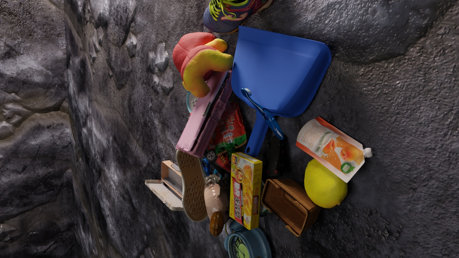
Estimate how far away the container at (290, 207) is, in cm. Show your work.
Edge pixels: (267, 179), (312, 225)
Actual span ≈ 12.6 cm
Apparent span = sqrt((312 - 267)^2 + (225 - 179)^2) = 64 px
Focal length ≈ 330 px
Distance = focal length * actual span / apparent span = 330 * 12.6 / 64 = 65.0 cm
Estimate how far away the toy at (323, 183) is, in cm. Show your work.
Edge pixels: (305, 170), (343, 199)
Actual span ≈ 8.7 cm
Apparent span = sqrt((343 - 305)^2 + (199 - 170)^2) = 48 px
Distance = focal length * actual span / apparent span = 330 * 8.7 / 48 = 59.8 cm
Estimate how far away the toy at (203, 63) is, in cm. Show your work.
Edge pixels: (224, 41), (183, 86)
Actual span ≈ 14.7 cm
Apparent span = sqrt((224 - 183)^2 + (86 - 41)^2) = 61 px
Distance = focal length * actual span / apparent span = 330 * 14.7 / 61 = 79.5 cm
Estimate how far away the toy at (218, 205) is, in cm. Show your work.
Edge pixels: (210, 174), (220, 233)
Actual span ≈ 14.7 cm
Apparent span = sqrt((220 - 210)^2 + (233 - 174)^2) = 60 px
Distance = focal length * actual span / apparent span = 330 * 14.7 / 60 = 80.8 cm
